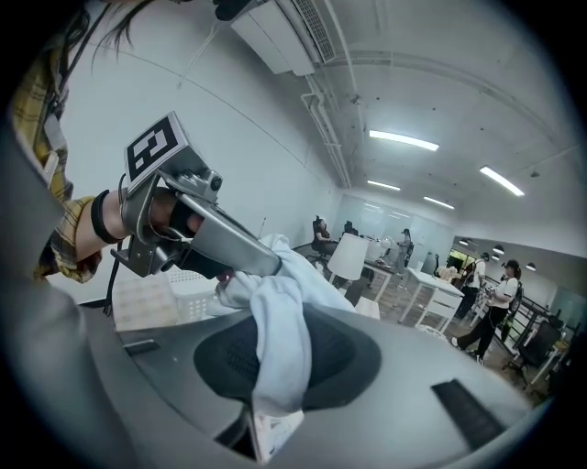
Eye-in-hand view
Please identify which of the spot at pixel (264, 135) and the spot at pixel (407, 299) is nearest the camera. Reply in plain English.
When the spot at pixel (264, 135) and the spot at pixel (407, 299) are compared by distance to the camera, the closer is the spot at pixel (264, 135).

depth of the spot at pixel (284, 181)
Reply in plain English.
The spot at pixel (284, 181) appears at a camera distance of 2.3 m.

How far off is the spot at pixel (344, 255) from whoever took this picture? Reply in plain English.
The spot at pixel (344, 255) lies at roughly 0.6 m from the camera.

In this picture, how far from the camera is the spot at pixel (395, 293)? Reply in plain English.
The z-distance from the camera to the spot at pixel (395, 293) is 2.4 m.

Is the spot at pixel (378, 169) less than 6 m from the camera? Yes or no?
yes

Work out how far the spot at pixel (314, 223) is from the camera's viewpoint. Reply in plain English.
The spot at pixel (314, 223) sits 3.2 m from the camera.

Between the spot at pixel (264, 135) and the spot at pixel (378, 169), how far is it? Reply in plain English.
The actual distance between the spot at pixel (378, 169) and the spot at pixel (264, 135) is close to 4.1 m.

